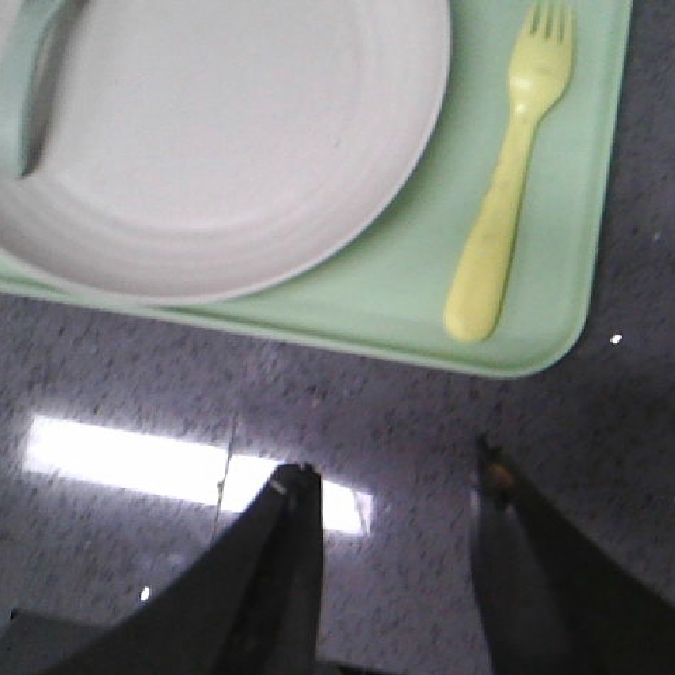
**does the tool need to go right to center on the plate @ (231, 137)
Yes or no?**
no

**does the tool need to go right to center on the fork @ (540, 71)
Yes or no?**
yes

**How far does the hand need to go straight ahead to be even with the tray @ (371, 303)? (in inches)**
7.1 in

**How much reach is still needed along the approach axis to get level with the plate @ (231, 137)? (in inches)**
8.4 in

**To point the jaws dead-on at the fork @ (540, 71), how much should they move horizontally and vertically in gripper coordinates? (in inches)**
right 2.5 in, up 2.6 in

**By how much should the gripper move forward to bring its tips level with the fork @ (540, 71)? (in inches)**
8.6 in

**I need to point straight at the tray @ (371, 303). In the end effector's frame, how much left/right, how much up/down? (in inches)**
left 0.3 in, down 1.0 in

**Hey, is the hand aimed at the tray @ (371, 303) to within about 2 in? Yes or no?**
yes

